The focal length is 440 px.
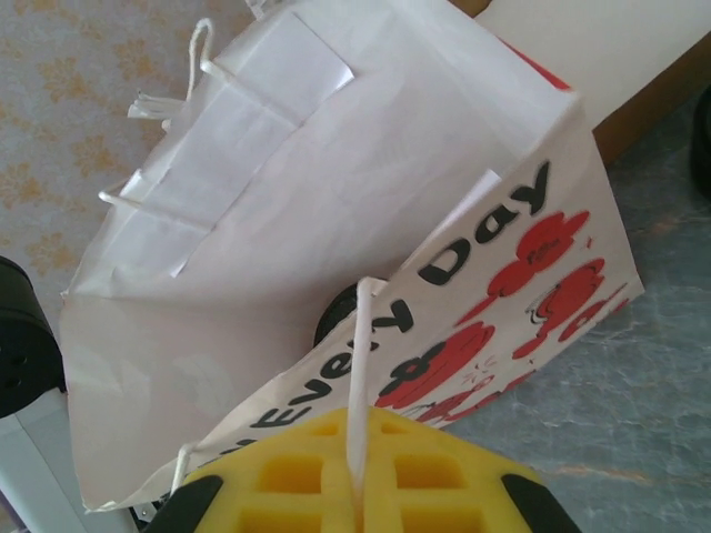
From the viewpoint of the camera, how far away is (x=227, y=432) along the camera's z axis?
0.128 meters

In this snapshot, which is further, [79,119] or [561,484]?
[79,119]

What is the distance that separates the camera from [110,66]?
57.1 centimetres

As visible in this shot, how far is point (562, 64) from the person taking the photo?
351mm

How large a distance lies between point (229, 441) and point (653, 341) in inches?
10.99

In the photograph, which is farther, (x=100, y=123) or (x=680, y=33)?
(x=100, y=123)

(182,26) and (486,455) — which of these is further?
(182,26)

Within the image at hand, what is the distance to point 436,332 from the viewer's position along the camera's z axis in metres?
0.145

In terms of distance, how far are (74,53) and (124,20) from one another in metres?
0.082

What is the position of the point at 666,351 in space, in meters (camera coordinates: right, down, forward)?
(0.199, 0.058, 0.279)

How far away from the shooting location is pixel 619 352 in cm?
29.5

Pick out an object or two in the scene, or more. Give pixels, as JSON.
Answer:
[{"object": "takeout coffee", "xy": [333, 317]}, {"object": "loaded paper bag", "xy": [333, 167]}]

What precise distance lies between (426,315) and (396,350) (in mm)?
16

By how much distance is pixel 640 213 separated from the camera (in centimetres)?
31.0

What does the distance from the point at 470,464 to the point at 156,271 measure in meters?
0.251

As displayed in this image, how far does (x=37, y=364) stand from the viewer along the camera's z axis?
0.765 ft

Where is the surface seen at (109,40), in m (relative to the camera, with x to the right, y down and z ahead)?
(-0.329, -0.292, 0.564)

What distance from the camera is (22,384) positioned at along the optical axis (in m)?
0.232
